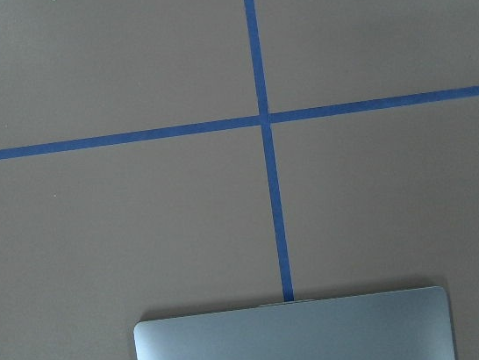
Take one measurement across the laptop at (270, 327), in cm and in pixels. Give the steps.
Real span ≈ 30.6 cm
Edges: (135, 327), (451, 327)
Span in the image = 451 - 135 = 316 px
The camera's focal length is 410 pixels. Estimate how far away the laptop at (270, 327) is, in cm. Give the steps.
Depth = focal length * real span / span in the image = 410 * 30.6 / 316 = 39.7 cm
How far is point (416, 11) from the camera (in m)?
0.392
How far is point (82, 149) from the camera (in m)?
0.417
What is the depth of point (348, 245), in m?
0.401
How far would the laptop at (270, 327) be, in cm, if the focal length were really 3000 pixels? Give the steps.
Depth = focal length * real span / span in the image = 3000 * 30.6 / 316 = 290.5 cm
